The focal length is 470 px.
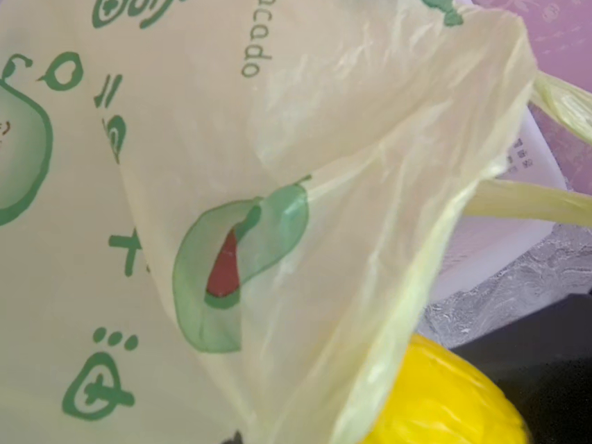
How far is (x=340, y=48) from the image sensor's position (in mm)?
121

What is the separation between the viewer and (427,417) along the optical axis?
132 millimetres

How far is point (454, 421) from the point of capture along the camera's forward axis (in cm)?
13.3

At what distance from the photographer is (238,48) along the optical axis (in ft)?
0.396

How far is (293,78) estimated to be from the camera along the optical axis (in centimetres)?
11.5

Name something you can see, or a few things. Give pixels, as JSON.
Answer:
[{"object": "plastic bag", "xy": [30, 306]}]

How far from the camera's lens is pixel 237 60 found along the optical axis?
119 mm

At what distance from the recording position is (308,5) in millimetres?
128

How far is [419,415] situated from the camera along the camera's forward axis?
13.1 cm
